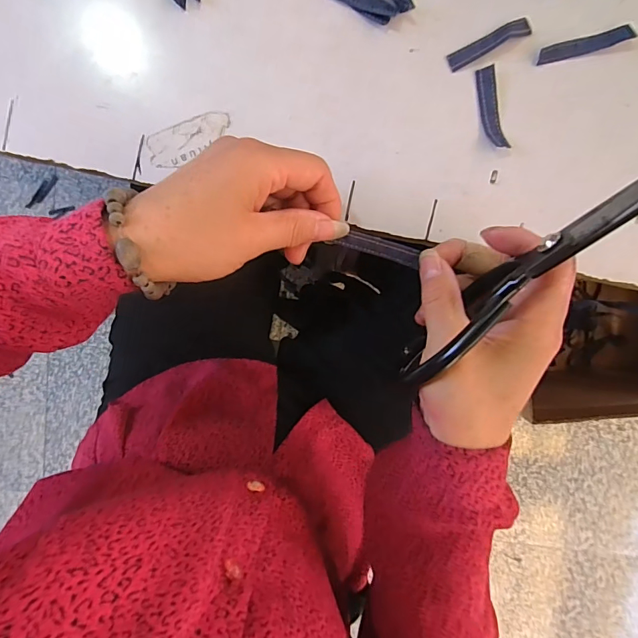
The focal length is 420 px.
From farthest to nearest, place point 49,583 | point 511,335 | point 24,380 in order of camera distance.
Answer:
point 24,380 → point 511,335 → point 49,583

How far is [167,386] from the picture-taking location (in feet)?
1.495

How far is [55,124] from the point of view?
0.259 metres

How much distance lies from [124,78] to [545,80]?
0.275 metres

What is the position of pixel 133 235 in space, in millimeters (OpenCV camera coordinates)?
(-87, -39, 186)

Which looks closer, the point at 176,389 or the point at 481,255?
the point at 481,255

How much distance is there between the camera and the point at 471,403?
0.229 metres

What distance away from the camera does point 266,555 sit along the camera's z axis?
0.871ft

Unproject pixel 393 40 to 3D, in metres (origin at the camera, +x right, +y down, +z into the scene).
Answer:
(0.048, -0.182, 0.265)

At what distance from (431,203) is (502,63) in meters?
0.098

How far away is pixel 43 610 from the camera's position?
0.157 m

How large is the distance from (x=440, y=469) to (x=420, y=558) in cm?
7.2

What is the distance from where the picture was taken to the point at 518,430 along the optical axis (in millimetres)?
1168

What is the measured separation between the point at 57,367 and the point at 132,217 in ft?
3.573

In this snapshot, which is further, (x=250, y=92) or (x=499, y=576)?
(x=499, y=576)

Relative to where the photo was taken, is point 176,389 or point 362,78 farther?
point 176,389

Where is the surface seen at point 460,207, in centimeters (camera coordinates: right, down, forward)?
(9.4, -7.5, 28.4)

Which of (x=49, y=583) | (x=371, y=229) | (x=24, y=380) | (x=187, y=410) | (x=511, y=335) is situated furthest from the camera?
(x=24, y=380)

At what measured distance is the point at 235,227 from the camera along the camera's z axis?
8.11 inches

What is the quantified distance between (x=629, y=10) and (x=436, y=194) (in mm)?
164

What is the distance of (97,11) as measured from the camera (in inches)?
9.84

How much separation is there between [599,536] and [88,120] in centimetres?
148.8

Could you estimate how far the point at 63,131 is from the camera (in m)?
0.260
